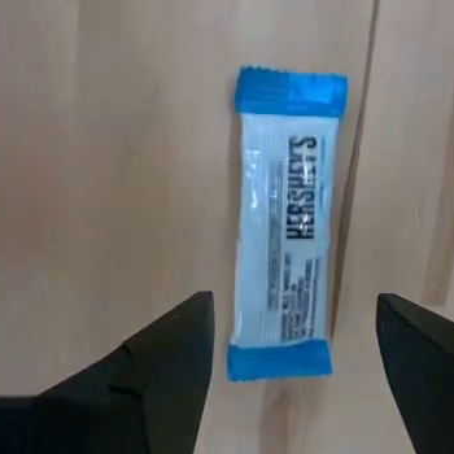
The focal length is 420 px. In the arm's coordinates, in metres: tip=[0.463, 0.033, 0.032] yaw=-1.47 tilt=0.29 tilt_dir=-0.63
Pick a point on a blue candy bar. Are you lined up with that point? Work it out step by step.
Blue candy bar: pixel (286, 223)
Spot straight below the gripper: (277, 288)
Offset right in the image ≈ 0.003 m
Offset up in the image ≈ 0.020 m
Image right, in the arm's axes = (cos(yaw), sin(yaw)) = (cos(-1.47), sin(-1.47)) = (0.101, -0.995)
Image up, in the arm's axes = (-sin(yaw), cos(yaw)) = (0.995, 0.101)
Move = offset right · image right + offset up · image up = 0.003 · (0.101, -0.995) + 0.020 · (0.995, 0.101) = (0.020, -0.001) m
New position = tip + move = (0.463, 0.033) + (0.020, -0.001) = (0.483, 0.032) m
Distance to move = √(0.020² + (-0.001)²) = 0.02002 m
Lined up (within 0.02 m)? 0.02002 ≥ 0.02, so no
